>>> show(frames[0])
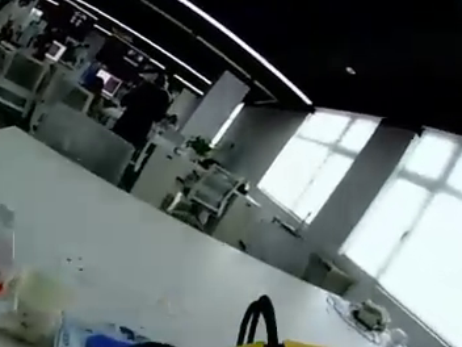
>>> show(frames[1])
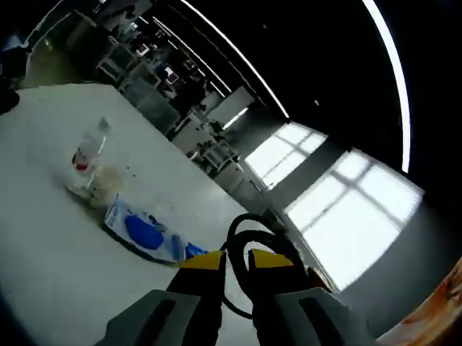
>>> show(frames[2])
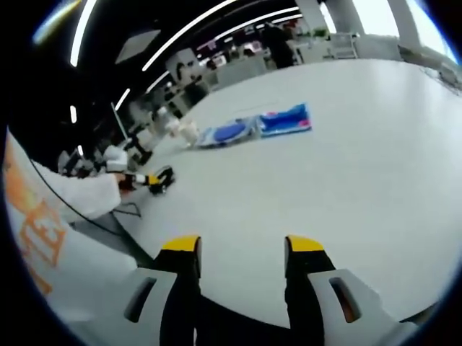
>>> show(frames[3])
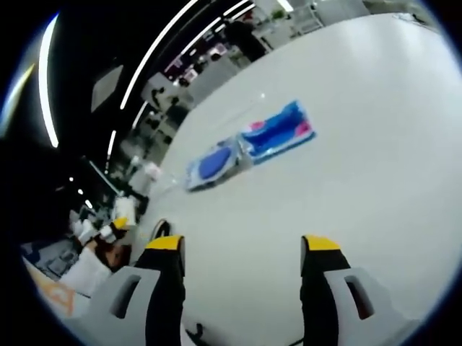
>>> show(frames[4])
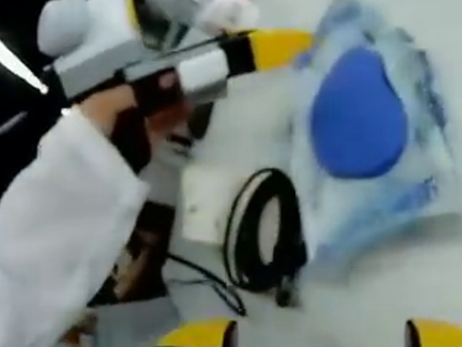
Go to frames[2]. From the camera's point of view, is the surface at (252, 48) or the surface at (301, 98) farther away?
surface at (252, 48)
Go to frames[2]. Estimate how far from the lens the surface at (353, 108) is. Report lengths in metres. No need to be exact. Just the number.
0.3
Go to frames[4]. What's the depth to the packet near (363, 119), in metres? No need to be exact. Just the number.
0.2
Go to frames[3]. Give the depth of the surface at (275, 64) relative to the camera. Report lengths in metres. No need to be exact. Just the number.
0.5
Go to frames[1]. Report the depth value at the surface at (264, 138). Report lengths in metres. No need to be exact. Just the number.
4.9
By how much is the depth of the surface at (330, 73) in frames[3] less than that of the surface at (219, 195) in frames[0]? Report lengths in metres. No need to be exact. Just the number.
3.3
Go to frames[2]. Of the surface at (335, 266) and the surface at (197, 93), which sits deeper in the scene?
surface at (197, 93)
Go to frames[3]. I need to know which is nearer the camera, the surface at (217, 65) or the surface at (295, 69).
surface at (295, 69)
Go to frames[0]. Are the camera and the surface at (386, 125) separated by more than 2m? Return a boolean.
True
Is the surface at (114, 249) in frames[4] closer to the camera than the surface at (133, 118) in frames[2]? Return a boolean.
True
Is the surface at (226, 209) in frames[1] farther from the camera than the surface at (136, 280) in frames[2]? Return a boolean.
True
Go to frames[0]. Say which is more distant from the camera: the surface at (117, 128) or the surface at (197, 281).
surface at (117, 128)
